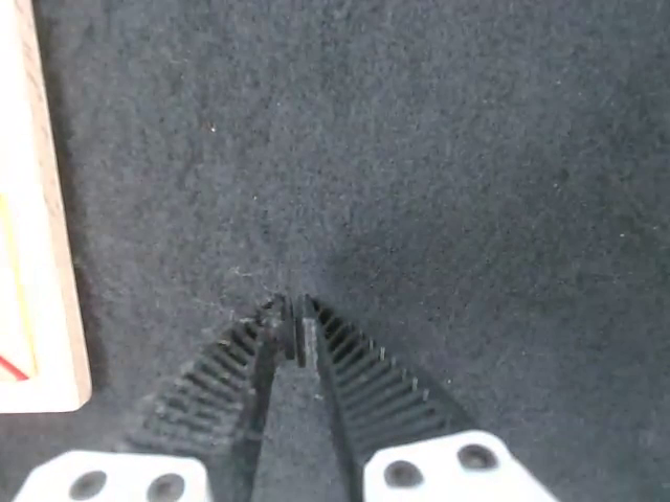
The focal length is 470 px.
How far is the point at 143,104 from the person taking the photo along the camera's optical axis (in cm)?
13.1

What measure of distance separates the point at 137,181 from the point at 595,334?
0.471 ft

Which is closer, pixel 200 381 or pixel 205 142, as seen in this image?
pixel 200 381

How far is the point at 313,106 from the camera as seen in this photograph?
0.131m

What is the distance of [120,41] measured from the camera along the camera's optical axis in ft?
0.419

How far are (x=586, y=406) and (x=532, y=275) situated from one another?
4.8cm

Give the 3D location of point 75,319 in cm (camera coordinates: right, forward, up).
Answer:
(-7.5, 14.2, -2.2)

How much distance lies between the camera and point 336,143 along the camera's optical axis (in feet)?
0.438

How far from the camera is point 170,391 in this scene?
0.092 metres

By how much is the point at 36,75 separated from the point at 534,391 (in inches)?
6.75

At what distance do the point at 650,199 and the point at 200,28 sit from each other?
0.134m

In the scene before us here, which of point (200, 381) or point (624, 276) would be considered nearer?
point (200, 381)

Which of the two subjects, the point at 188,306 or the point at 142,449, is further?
the point at 188,306

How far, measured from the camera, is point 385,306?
14.4 centimetres

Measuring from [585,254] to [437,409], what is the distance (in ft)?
0.264

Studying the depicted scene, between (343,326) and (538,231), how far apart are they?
67mm

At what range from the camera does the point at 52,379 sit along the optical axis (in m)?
0.143

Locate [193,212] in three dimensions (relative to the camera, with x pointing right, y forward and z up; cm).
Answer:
(-3.9, 13.8, 0.9)

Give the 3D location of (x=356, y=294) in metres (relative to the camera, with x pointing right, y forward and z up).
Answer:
(0.008, 0.143, -0.015)

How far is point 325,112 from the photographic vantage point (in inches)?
5.19

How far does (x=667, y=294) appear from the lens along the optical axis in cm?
14.3
